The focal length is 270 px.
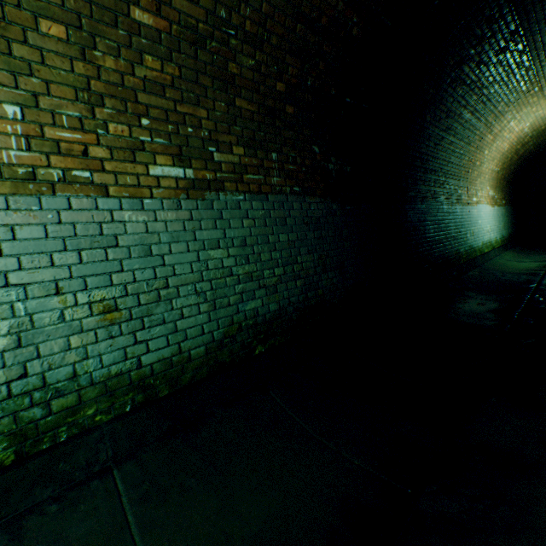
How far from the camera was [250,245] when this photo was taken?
2.83 metres

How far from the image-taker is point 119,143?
6.80 ft

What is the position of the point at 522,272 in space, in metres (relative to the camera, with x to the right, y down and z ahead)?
(6.89, -0.01, 7.54)

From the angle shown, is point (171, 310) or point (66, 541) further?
point (171, 310)

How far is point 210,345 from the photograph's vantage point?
245 centimetres

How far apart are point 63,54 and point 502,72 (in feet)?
25.9

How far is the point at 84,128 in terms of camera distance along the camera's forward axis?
193 centimetres

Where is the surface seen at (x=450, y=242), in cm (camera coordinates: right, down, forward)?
(454, -78, 700)

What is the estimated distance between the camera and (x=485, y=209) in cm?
977

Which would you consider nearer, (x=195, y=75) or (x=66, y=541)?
(x=66, y=541)

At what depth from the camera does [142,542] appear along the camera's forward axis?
4.73 feet

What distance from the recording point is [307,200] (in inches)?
137

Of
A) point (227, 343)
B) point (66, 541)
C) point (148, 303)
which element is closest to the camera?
point (66, 541)

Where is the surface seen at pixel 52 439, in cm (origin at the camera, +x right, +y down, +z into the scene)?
(-138, 104, 171)

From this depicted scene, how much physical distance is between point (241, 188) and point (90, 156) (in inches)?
50.8

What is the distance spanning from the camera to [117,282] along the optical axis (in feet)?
6.60

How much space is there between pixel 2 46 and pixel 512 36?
23.9 feet

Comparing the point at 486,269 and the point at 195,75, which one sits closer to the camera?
the point at 195,75

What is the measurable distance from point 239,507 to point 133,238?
1.94 m

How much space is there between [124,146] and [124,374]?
1.72m

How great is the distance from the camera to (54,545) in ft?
4.55

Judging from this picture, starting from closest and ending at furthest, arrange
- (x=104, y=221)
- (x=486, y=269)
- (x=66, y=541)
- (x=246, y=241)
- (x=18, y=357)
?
(x=66, y=541)
(x=18, y=357)
(x=104, y=221)
(x=246, y=241)
(x=486, y=269)

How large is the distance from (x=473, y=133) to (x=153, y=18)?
8.40 metres
